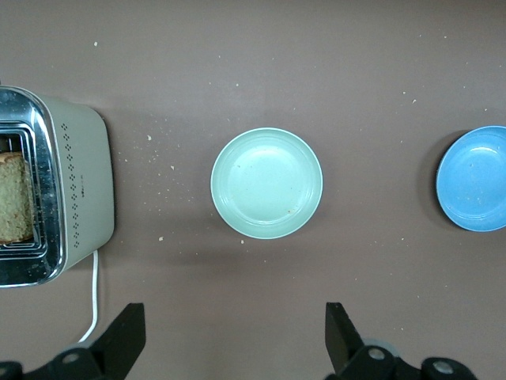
Input: Lining up with the pale mint-green round plate near [266, 177] — what's the left/right and up/down move for the gripper?
A) left: 2.9 centimeters, up: 5.5 centimeters
B) right: 2.9 centimeters, down: 5.5 centimeters
C) left: 2.9 centimeters, down: 5.5 centimeters
D) right: 2.9 centimeters, up: 5.5 centimeters
Output: D
Input: Tell me the along-axis distance from the gripper's tips to the pale mint-green round plate near [266, 177].
A) 8.6 centimeters
B) 14.3 centimeters
C) 40.2 centimeters
D) 24.0 centimeters
Output: C
